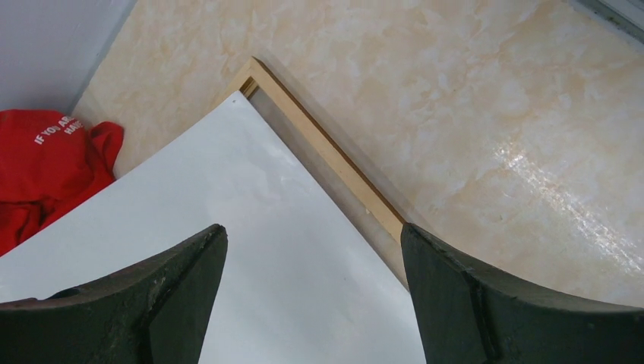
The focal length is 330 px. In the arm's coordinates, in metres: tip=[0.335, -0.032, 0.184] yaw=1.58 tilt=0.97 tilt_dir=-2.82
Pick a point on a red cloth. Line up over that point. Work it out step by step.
Red cloth: at (57, 157)
Spot straight below the gripper: (387, 213)
Gap right in the picture ~ -0.395 m
Gap up in the picture ~ 0.062 m
Picture right, in the arm's axes = (cos(yaw), sin(yaw)) = (cos(1.58), sin(1.58)) = (-0.009, 1.000)
Picture up, in the arm's axes = (-sin(yaw), cos(yaw)) = (-1.000, -0.009)
Move = gap right * picture right + gap up * picture up = -0.395 * (-0.009, 1.000) + 0.062 * (-1.000, -0.009) = (-0.058, -0.396) m
Target = tip + move = (0.335, -0.032) + (-0.058, -0.396) = (0.277, -0.428) m
Distance to move = sqrt((-0.058)**2 + (-0.396)**2) = 0.400 m
Already lined up (within 0.02 m)? 0.400 >= 0.02, so no
